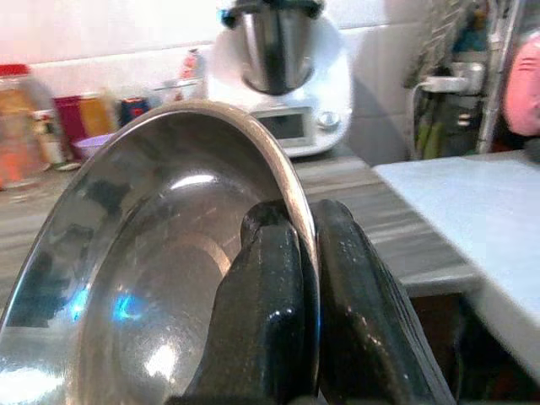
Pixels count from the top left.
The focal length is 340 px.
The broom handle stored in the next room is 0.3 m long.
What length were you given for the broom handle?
0.3 m
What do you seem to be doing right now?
Holding a shiny metal dish
What's the range from the camera to the steel bowl seen at column 153, row 279?
16.8 centimeters
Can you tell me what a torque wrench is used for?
It is used to tighten bolts or nuts to a specific torque.
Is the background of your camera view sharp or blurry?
The background is somewhat blurry, with soft edges on the objects there.
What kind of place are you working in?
It looks like a kitchen, with a grey streaked countertop along a white tiled wall.
What's the distance from my viewpoint to the point at column 124, row 279?
17.6 centimeters
From the viewpoint of this shot, is the point at column 477, row 132 under 100 centimeters away? (Y/N)
Y
